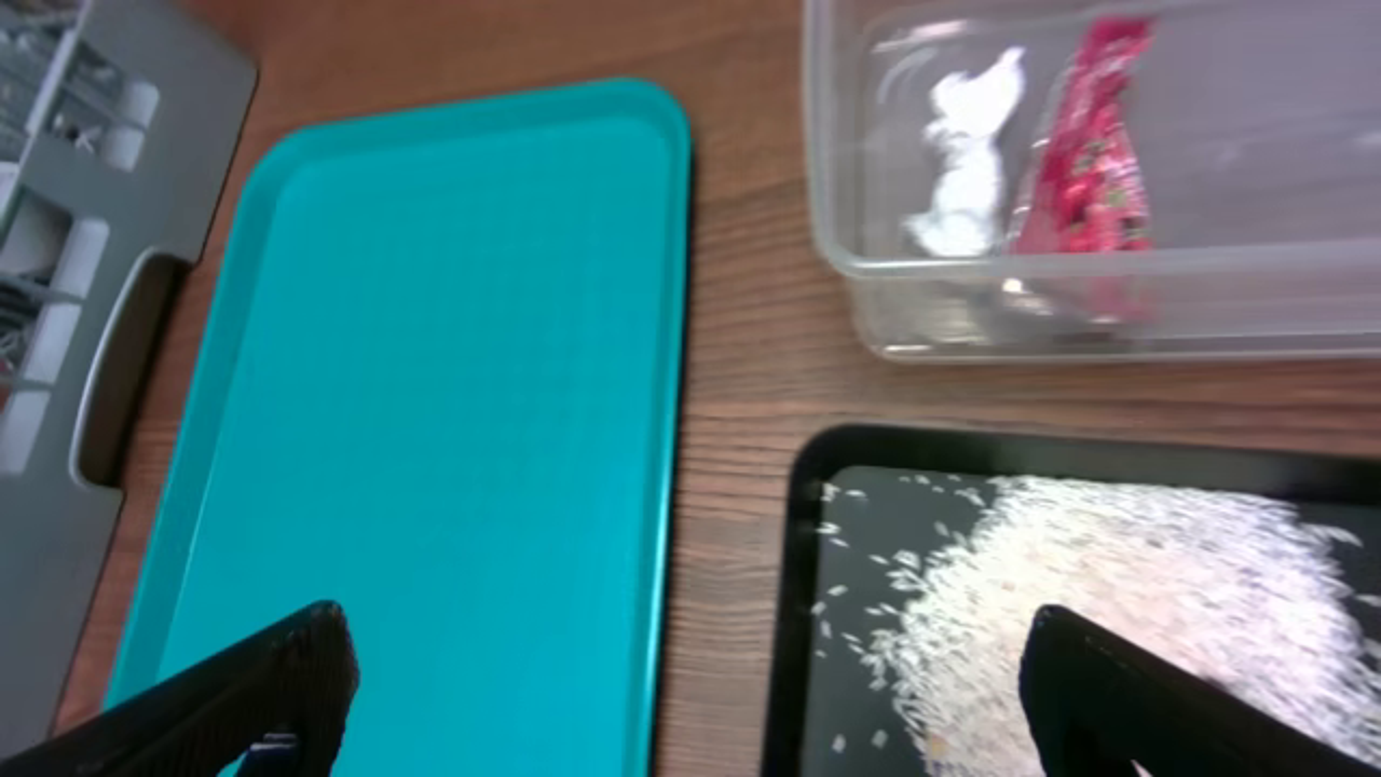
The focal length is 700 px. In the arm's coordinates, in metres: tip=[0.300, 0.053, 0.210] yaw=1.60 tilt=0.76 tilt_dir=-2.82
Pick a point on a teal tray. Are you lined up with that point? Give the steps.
Teal tray: at (419, 475)
Where the gripper would land if lowered vertically: (817, 612)
Gap right in the picture ~ -0.206 m
Gap up in the picture ~ 0.065 m
Picture right, in the arm's axes = (cos(yaw), sin(yaw)) = (cos(1.60), sin(1.60)) = (-0.029, 1.000)
Picture up, in the arm's axes = (-sin(yaw), cos(yaw)) = (-1.000, -0.029)
Move = gap right * picture right + gap up * picture up = -0.206 * (-0.029, 1.000) + 0.065 * (-1.000, -0.029) = (-0.059, -0.208) m
New position = tip + move = (0.300, 0.053) + (-0.059, -0.208) = (0.241, -0.155) m
Length of the move = sqrt((-0.059)**2 + (-0.208)**2) = 0.216 m
Lined up (within 0.02 m)? 0.216 >= 0.02, so no
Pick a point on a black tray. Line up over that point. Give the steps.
Black tray: at (1330, 484)
Where the gripper would land if lowered vertically: (817, 612)
Gap right in the picture ~ 0.188 m
Gap up in the picture ~ 0.048 m
Picture right, in the arm's axes = (cos(yaw), sin(yaw)) = (cos(1.60), sin(1.60)) = (-0.029, 1.000)
Picture up, in the arm's axes = (-sin(yaw), cos(yaw)) = (-1.000, -0.029)
Move = gap right * picture right + gap up * picture up = 0.188 * (-0.029, 1.000) + 0.048 * (-1.000, -0.029) = (-0.053, 0.187) m
New position = tip + move = (0.300, 0.053) + (-0.053, 0.187) = (0.247, 0.240) m
Length of the move = sqrt((-0.053)**2 + 0.187**2) = 0.194 m
Lined up already (within 0.02 m)? 0.194 >= 0.02, so no
